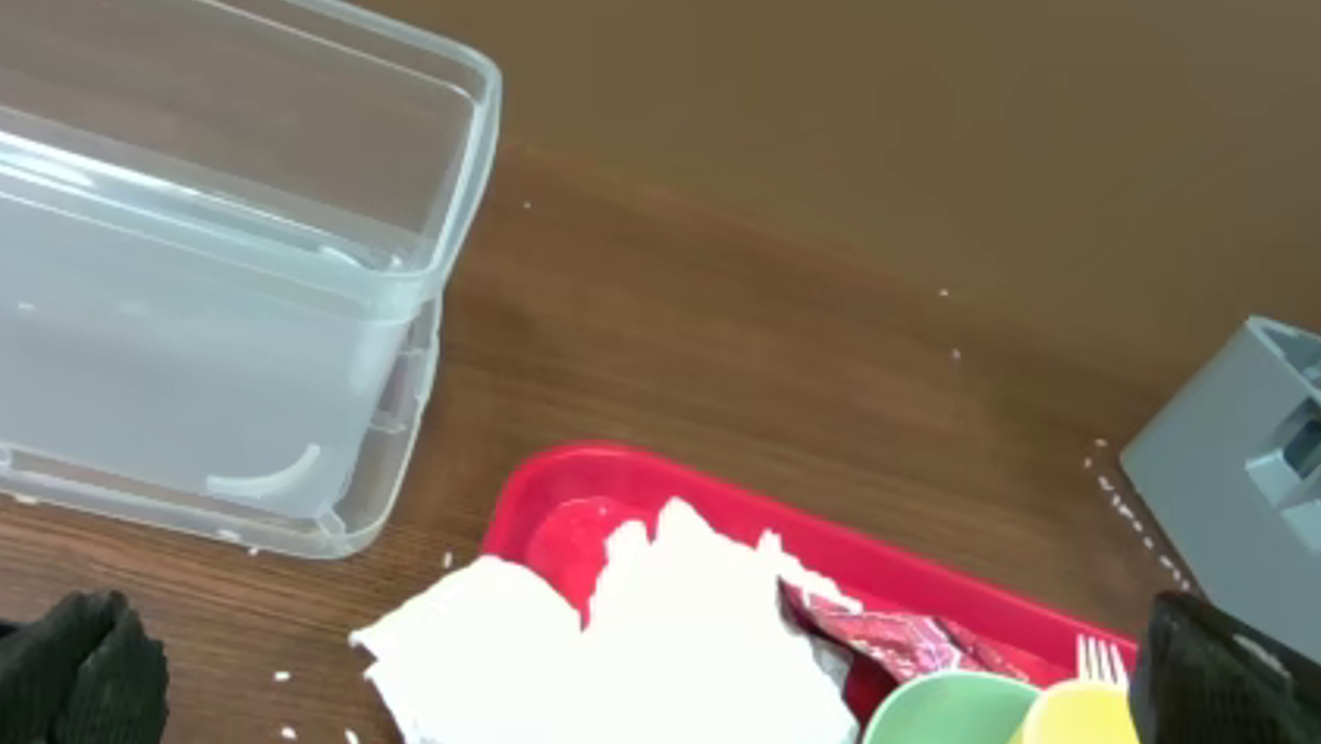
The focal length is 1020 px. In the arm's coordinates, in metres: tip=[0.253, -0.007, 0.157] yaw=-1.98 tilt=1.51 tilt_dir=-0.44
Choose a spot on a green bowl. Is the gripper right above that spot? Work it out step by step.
Green bowl: at (949, 717)
Where the gripper would land: below the picture
Gap right in the picture ≈ 0.150 m
Gap up in the picture ≈ 0.129 m
Picture right, in the arm's axes = (cos(yaw), sin(yaw)) = (cos(-1.98), sin(-1.98)) = (-0.398, -0.917)
Picture up, in the arm's axes = (-sin(yaw), cos(yaw)) = (0.917, -0.398)
Move = gap right * picture right + gap up * picture up = 0.150 * (-0.398, -0.917) + 0.129 * (0.917, -0.398) = (0.059, -0.189) m
New position = tip + move = (0.253, -0.007) + (0.059, -0.189) = (0.312, -0.196) m
Distance to move = sqrt(0.059^2 + (-0.189)^2) = 0.198 m
Lined up (within 0.02 m)? 0.198 >= 0.02, so no
